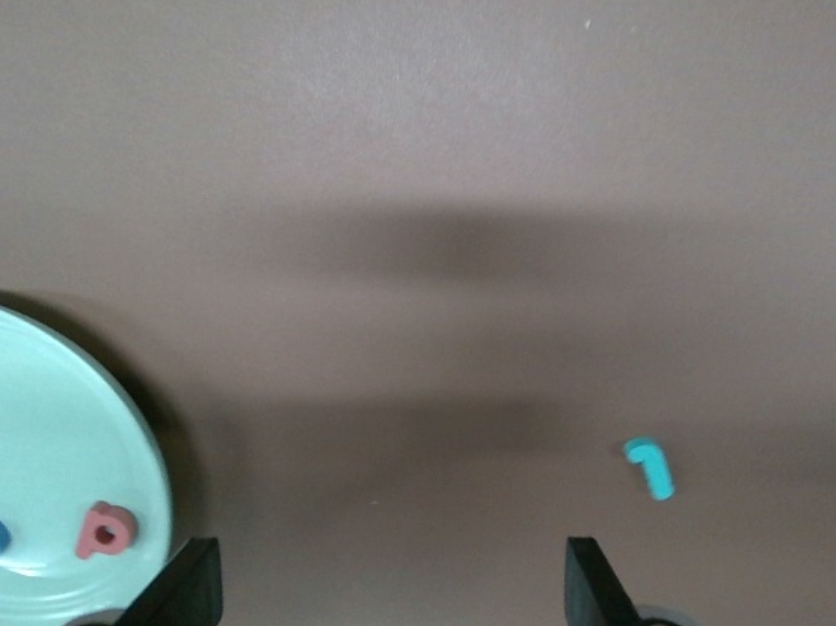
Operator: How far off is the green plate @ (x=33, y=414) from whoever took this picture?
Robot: 28.5 cm
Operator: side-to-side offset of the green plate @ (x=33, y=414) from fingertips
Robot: left: 18.5 cm
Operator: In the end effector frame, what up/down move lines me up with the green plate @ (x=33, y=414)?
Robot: up: 1.0 cm
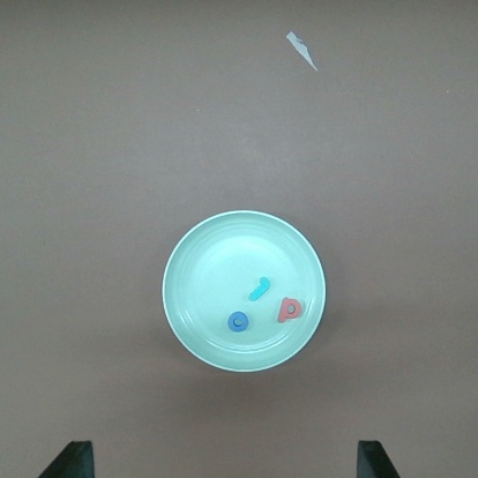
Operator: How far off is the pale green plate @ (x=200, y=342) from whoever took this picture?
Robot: 55.9 cm
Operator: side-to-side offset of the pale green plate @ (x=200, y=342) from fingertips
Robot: left: 5.9 cm
